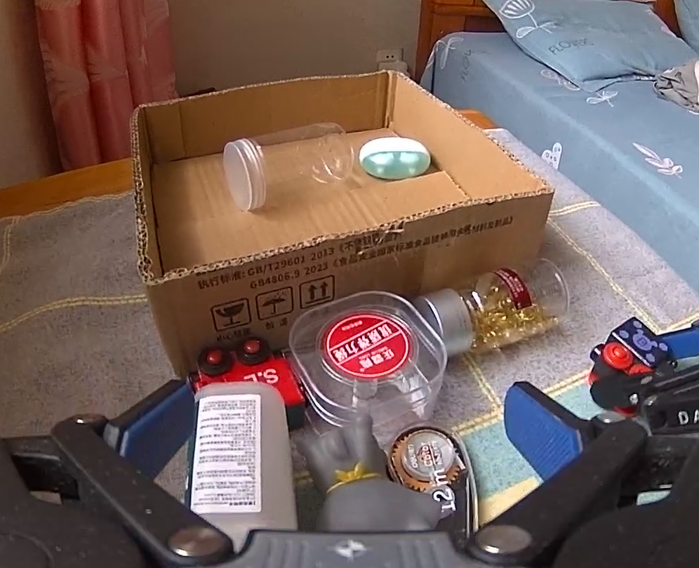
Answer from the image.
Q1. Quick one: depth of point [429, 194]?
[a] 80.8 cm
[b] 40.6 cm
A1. b

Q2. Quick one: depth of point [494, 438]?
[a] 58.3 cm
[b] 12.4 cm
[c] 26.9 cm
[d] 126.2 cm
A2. c

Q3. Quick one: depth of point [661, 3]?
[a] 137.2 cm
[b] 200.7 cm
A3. a

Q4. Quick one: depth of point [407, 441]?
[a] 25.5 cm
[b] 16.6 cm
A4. a

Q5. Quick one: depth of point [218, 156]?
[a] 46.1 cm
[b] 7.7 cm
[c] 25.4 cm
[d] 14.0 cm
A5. a

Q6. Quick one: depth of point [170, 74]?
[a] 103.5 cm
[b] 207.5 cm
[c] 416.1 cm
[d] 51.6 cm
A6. a

